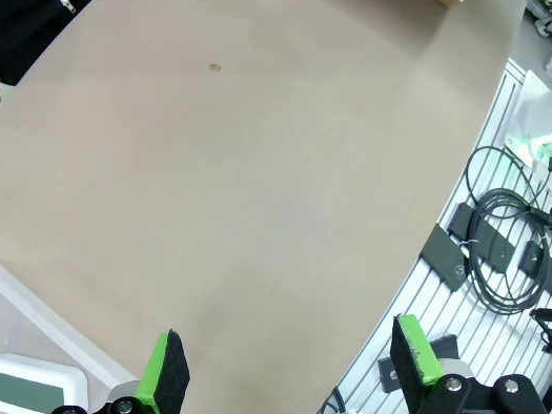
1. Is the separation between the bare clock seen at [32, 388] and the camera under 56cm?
Yes
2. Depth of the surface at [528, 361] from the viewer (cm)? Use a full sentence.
Along the camera's viewing axis, the surface at [528, 361] is 61.4cm out.
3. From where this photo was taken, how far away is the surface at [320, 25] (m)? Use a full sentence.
The surface at [320, 25] lies at roughly 0.506m from the camera.
